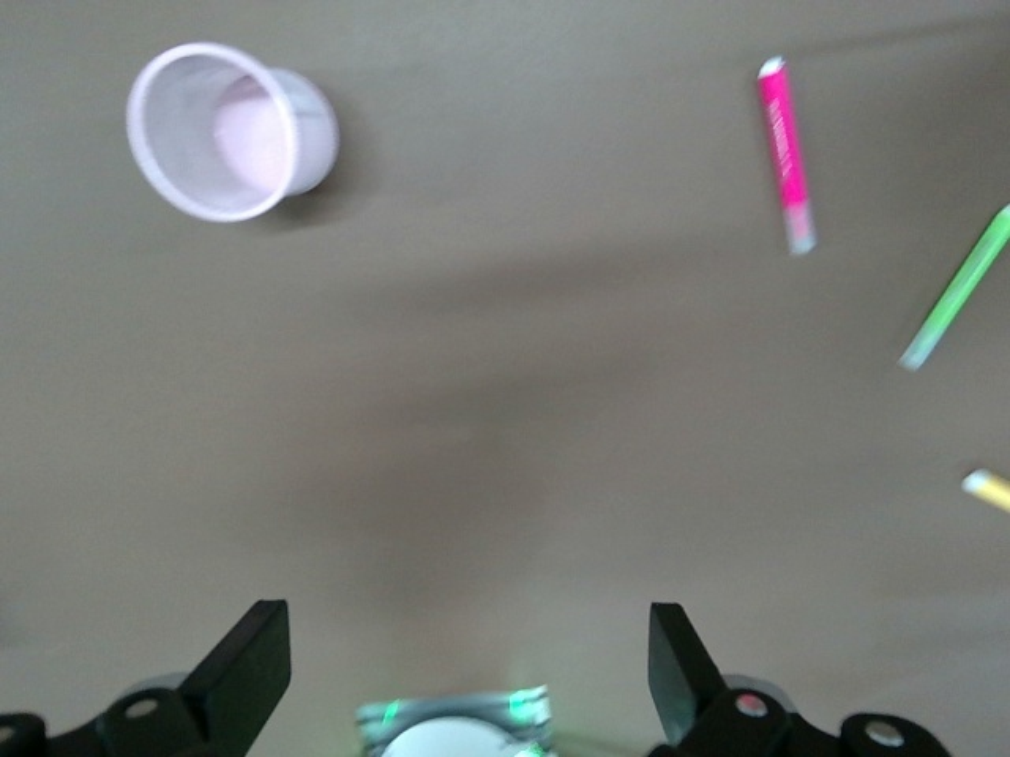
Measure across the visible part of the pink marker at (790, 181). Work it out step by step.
Actual size: about 13.4 cm
Edges: (769, 60), (803, 252)
Size in the image = sqrt((803 - 769)^2 + (252 - 60)^2) = 195 px
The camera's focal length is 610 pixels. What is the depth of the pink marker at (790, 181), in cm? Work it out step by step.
Distance = focal length * actual size / size in the image = 610 * 13.4 / 195 = 41.9 cm
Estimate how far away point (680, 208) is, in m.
0.442
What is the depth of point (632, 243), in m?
0.450
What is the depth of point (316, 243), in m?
0.446
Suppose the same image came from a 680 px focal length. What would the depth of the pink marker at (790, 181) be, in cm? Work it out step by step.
Distance = focal length * actual size / size in the image = 680 * 13.4 / 195 = 46.7 cm
